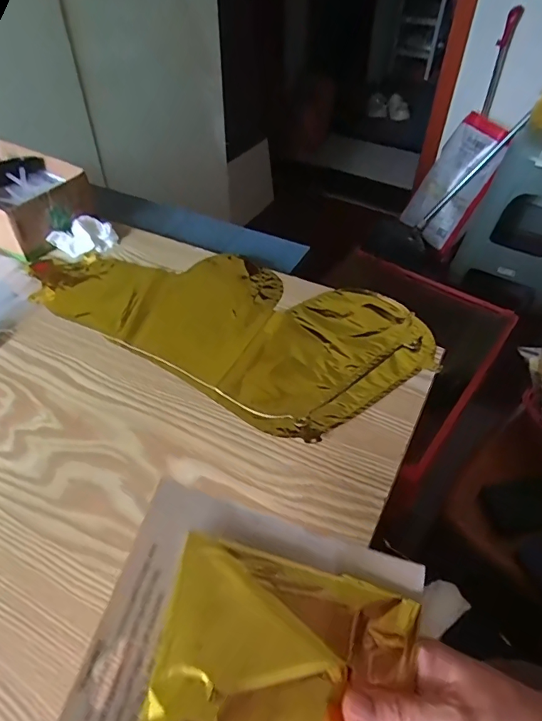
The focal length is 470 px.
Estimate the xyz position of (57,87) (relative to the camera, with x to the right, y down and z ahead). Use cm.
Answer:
(-42.6, -54.2, 95.0)

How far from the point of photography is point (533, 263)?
1853 mm

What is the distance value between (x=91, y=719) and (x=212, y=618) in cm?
6.1

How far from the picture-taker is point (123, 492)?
0.378m

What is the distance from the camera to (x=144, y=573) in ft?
0.763

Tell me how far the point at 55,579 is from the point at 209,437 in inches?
6.15

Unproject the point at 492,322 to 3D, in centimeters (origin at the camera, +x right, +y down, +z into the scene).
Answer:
(42.7, -7.3, 92.0)

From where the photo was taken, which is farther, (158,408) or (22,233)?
(22,233)

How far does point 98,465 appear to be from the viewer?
1.300 ft

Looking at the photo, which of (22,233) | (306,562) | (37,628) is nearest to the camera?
(306,562)

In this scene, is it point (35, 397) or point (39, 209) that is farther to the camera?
point (39, 209)

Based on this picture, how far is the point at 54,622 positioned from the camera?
0.312 m

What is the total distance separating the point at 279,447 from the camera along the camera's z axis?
40.7 cm

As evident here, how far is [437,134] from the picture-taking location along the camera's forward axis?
206.5 cm

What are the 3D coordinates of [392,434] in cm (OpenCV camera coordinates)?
(10.6, 6.5, 41.6)

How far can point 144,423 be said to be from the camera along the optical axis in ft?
1.401

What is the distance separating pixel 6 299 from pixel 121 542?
35.1cm

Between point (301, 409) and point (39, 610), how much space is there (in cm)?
25.1

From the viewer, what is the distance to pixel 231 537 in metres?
0.258

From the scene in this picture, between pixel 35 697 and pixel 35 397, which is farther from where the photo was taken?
pixel 35 397

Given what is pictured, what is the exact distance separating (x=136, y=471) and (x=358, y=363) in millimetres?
231

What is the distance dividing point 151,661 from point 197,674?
2.1 centimetres

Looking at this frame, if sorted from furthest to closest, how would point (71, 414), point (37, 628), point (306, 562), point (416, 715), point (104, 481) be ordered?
point (71, 414) → point (104, 481) → point (37, 628) → point (306, 562) → point (416, 715)
